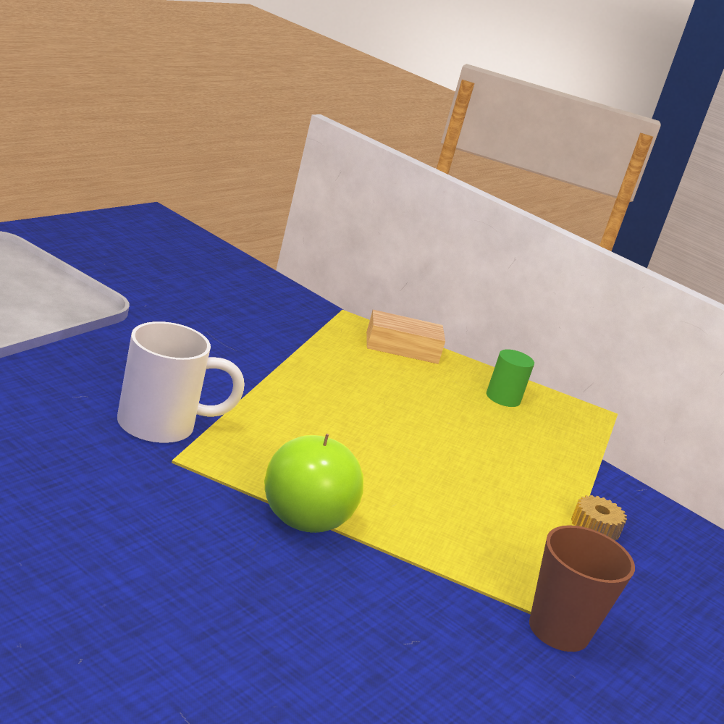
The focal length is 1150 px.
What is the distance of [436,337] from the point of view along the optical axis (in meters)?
1.280

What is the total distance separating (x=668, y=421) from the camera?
1455 mm

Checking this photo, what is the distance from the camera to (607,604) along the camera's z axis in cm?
86.2

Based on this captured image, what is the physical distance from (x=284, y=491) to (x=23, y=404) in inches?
10.56

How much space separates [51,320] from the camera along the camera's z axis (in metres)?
1.156

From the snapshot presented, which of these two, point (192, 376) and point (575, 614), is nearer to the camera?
point (575, 614)

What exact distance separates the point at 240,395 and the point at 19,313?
0.279m

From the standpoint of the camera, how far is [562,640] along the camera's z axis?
878 millimetres

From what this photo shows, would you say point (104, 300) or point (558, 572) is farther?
point (104, 300)

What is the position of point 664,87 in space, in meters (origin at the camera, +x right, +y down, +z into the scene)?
(0.885, -0.803, 3.354)

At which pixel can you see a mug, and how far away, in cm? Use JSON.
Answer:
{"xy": [169, 382], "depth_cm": 97.9}

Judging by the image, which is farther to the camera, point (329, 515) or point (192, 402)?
point (192, 402)

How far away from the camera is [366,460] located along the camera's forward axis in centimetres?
106.5

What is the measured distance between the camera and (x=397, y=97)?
5.748m

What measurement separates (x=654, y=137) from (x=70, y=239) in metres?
1.392

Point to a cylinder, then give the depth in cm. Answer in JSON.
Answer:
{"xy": [510, 378], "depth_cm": 122.2}

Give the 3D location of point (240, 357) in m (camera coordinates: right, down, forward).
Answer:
(-0.127, -0.005, 1.192)

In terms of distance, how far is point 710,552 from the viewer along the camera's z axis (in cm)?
107.6

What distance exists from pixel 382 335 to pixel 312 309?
112 millimetres
